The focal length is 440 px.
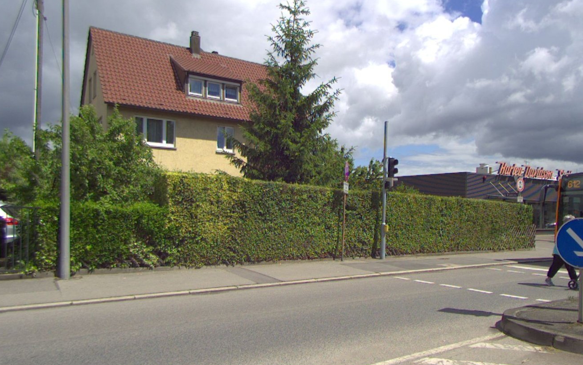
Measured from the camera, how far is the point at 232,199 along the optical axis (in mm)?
11118

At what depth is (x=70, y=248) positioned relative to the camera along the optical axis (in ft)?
29.7

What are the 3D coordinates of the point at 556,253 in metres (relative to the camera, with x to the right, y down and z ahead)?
(3.37, 0.86, 5.53)

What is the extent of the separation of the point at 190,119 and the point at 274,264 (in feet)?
48.8

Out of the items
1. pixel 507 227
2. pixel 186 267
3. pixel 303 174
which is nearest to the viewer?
pixel 186 267

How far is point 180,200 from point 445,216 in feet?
33.6

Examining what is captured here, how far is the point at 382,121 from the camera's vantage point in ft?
45.9

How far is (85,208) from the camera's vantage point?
9192 millimetres

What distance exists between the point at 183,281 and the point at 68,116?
15.0 ft

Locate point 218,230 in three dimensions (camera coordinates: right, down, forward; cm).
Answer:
(-182, 115, 1088)

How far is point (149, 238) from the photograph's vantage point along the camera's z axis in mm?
10051

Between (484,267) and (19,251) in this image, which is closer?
(19,251)

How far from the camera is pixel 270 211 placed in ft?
38.9

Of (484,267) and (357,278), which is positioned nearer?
(357,278)

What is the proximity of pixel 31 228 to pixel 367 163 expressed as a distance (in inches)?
807

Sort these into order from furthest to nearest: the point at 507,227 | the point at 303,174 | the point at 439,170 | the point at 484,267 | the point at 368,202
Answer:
the point at 439,170, the point at 507,227, the point at 303,174, the point at 368,202, the point at 484,267

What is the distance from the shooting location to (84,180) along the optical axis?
1022cm

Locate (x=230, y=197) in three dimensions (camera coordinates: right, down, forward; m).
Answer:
(-1.53, 0.35, 11.06)

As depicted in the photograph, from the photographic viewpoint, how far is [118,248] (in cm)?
963

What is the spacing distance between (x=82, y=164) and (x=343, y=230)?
7.40 metres

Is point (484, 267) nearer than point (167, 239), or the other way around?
point (167, 239)

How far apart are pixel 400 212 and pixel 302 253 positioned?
4.21 m

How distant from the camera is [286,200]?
1218 cm
